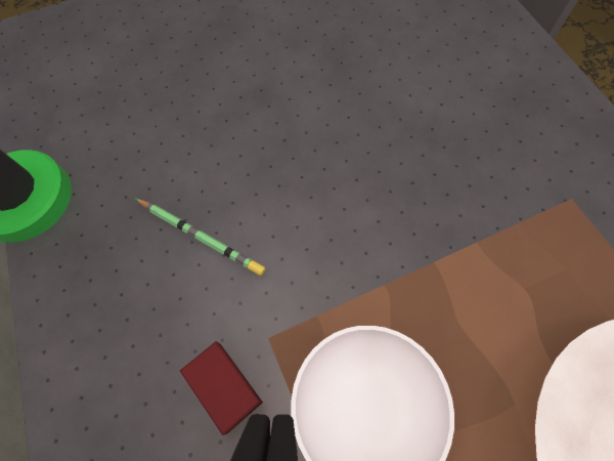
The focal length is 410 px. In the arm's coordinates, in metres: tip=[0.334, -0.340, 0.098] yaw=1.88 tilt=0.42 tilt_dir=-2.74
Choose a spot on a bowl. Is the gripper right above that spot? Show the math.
Bowl: at (371, 406)
Spot straight below the gripper: (298, 418)
Error right in the image: about 0.054 m
Error up in the image: about 0.008 m
Image right, in the arm's axes = (cos(yaw), sin(yaw)) = (cos(1.88), sin(1.88)) = (-0.304, 0.953)
Image up, in the arm's axes = (-sin(yaw), cos(yaw)) = (-0.953, -0.304)
Move = error right * image right + error up * image up = 0.054 * (-0.304, 0.953) + 0.008 * (-0.953, -0.304) = (-0.024, 0.049) m
Target = tip + move = (0.334, -0.340) + (-0.024, 0.049) = (0.310, -0.291) m
Distance to move = sqrt((-0.024)^2 + 0.049^2) = 0.055 m
Lined up (within 0.02 m)? 0.055 >= 0.02, so no
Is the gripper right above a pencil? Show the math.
Pencil: at (204, 238)
Spot straight below the gripper: (298, 418)
Error right in the image: about -0.086 m
Error up in the image: about 0.145 m
Image right, in the arm's axes = (cos(yaw), sin(yaw)) = (cos(1.88), sin(1.88)) = (-0.304, 0.953)
Image up, in the arm's axes = (-sin(yaw), cos(yaw)) = (-0.953, -0.304)
Move = error right * image right + error up * image up = -0.086 * (-0.304, 0.953) + 0.145 * (-0.953, -0.304) = (-0.112, -0.126) m
Target = tip + move = (0.334, -0.340) + (-0.112, -0.126) = (0.222, -0.466) m
Distance to move = sqrt((-0.112)^2 + (-0.126)^2) = 0.169 m
Lined up (within 0.02 m)? 0.169 >= 0.02, so no
